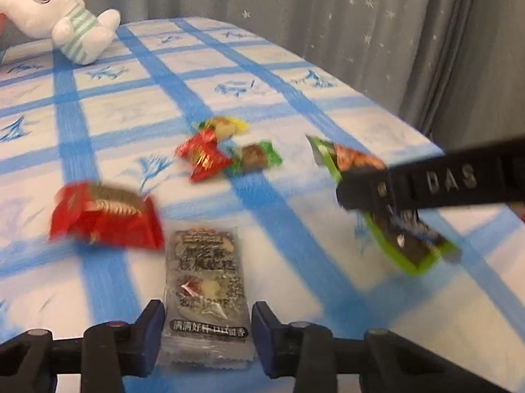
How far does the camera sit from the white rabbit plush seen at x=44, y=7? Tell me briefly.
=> The z-distance from the camera to the white rabbit plush seen at x=44, y=7 is 35.0 cm.
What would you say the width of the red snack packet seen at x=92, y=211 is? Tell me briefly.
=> The red snack packet seen at x=92, y=211 has a width of 3.4 cm.
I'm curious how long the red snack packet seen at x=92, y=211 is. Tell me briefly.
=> A ruler laid along the red snack packet seen at x=92, y=211 would read about 6.4 cm.
